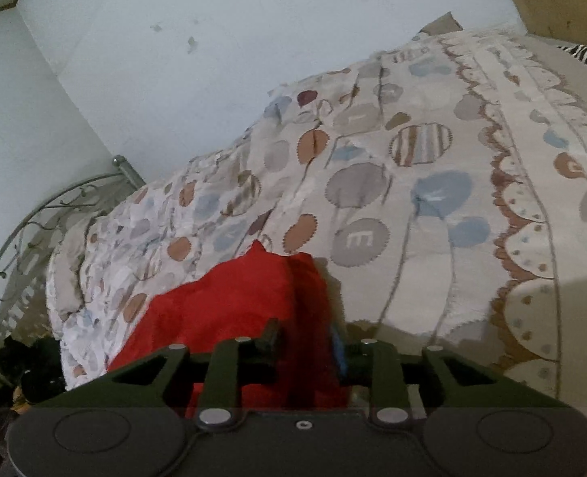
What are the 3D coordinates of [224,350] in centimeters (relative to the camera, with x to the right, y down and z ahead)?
(-2.2, 3.5, 8.9)

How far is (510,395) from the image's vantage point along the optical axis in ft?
0.18

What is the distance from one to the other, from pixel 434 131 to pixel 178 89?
1500mm

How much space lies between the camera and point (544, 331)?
0.354 ft

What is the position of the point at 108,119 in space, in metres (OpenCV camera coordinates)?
(-1.216, -0.798, 1.604)

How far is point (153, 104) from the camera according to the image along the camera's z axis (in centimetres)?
148.4

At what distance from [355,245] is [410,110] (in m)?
0.23

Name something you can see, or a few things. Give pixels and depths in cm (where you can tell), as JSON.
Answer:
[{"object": "quilt", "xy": [421, 159], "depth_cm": 29.7}, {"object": "red garment", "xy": [228, 300]}]

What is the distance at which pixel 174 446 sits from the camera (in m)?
0.04

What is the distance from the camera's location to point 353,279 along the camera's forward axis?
23.9 centimetres

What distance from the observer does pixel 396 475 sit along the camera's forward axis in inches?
1.44

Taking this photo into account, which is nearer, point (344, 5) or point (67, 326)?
point (67, 326)

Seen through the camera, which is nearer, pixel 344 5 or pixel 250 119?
pixel 344 5

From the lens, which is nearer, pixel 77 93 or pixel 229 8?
pixel 229 8

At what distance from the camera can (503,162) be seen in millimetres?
217

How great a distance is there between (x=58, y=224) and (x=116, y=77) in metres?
0.92

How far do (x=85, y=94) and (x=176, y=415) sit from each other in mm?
2263

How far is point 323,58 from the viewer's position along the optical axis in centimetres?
115.2
